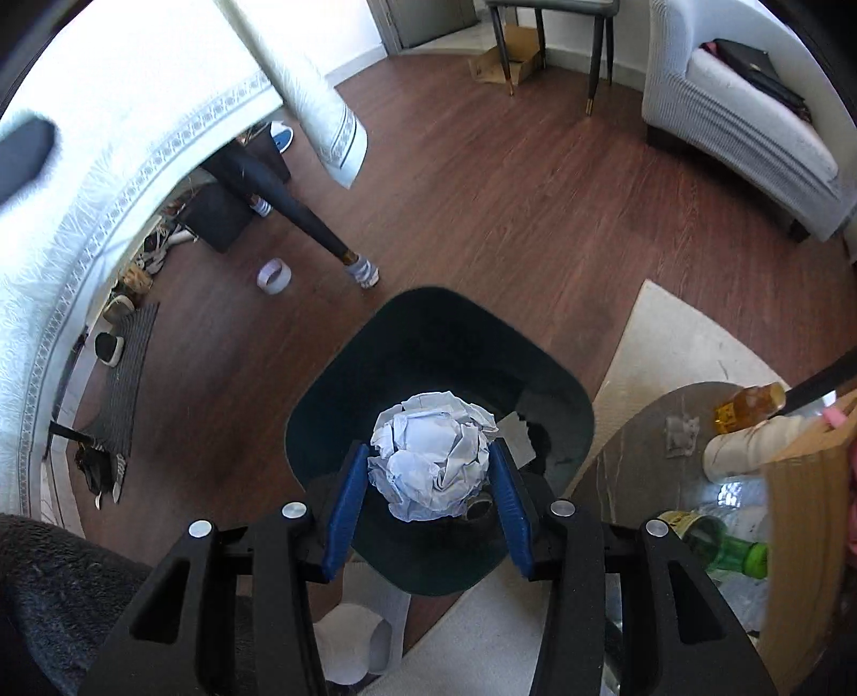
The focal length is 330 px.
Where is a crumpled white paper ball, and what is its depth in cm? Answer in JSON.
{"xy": [434, 463], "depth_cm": 11.8}
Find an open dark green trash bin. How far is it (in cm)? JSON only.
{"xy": [374, 364], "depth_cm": 33.9}
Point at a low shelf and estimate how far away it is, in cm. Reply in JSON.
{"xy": [643, 461], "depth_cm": 32.5}
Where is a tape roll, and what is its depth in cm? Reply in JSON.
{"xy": [272, 276], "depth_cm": 71.6}
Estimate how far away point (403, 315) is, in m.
0.32
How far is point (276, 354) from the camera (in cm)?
66.6
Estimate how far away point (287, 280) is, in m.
0.73
